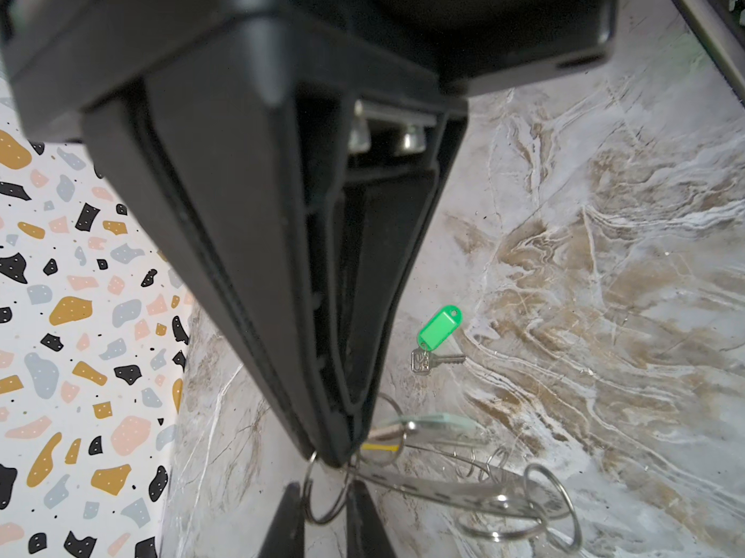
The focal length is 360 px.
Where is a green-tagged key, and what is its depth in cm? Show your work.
Position in the image: (434, 332)
Edges: (420, 347), (459, 308)
Size in pixels = √((459 − 420)² + (347 − 308)²) = 55 px
Actual size ≈ 5.0 cm
Depth = focal length × actual size / size in pixels = 360 × 5.0 / 55 = 32.7 cm
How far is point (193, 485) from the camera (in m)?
0.527
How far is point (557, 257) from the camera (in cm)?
29.4
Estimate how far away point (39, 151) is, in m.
0.598
